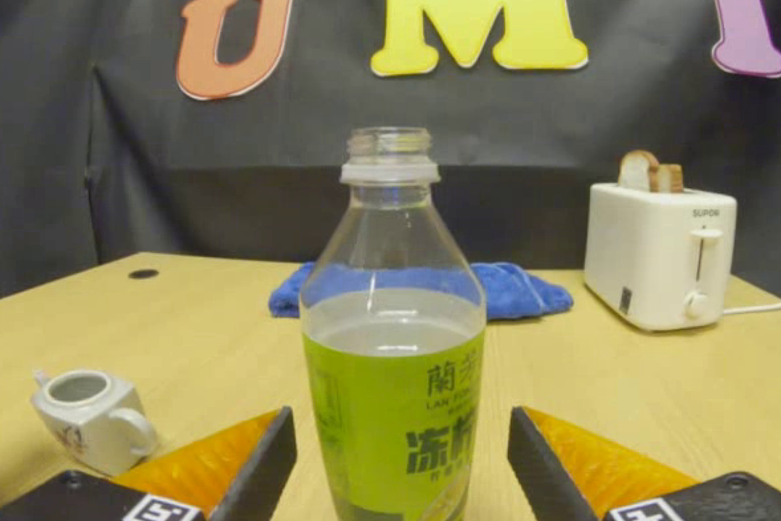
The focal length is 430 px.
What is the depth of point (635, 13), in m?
0.54
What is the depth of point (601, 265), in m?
0.52
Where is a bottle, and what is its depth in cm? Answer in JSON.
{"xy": [390, 293], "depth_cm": 12.5}
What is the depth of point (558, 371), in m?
0.35
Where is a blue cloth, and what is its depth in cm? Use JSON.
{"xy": [527, 296], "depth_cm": 49.5}
